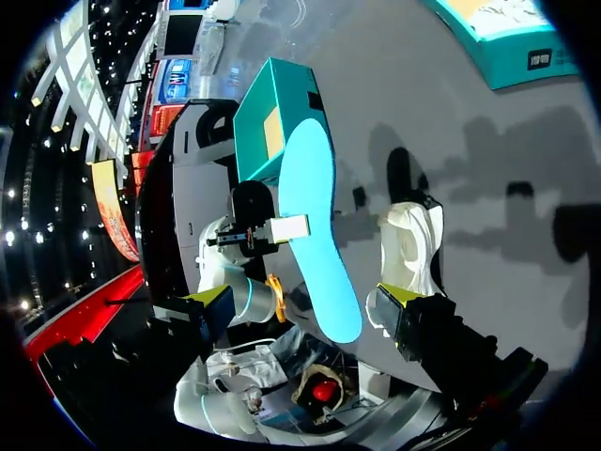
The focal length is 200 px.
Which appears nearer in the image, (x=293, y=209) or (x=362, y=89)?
(x=293, y=209)

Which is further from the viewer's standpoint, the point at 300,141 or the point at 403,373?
the point at 403,373

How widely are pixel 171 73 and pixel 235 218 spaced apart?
27.681 feet

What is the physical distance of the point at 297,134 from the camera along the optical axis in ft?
0.751

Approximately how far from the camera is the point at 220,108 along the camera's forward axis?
251.4cm

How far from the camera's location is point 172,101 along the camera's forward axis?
17.272 ft

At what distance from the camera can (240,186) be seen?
0.280 m

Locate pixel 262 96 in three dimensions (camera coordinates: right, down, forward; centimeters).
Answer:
(-14.6, -41.4, 58.7)

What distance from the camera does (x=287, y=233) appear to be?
0.203 meters

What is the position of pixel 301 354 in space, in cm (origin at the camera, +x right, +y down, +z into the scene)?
(-2.5, 116.6, 139.1)

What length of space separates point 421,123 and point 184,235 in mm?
2581

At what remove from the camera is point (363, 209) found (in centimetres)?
43.4

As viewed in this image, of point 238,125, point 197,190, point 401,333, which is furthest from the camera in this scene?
point 197,190

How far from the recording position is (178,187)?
2.169 meters

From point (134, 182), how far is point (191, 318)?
287.09 inches

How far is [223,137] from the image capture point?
2540 mm

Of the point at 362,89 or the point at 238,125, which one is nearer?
the point at 362,89

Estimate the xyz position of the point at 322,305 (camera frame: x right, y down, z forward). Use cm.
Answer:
(1.9, 9.7, 20.0)

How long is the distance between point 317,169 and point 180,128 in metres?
2.904

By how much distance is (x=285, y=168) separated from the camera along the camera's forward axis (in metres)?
0.237

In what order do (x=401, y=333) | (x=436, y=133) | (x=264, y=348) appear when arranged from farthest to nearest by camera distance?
(x=264, y=348), (x=436, y=133), (x=401, y=333)

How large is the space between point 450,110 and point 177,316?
1.319 feet

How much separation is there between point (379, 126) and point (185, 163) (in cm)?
259.8
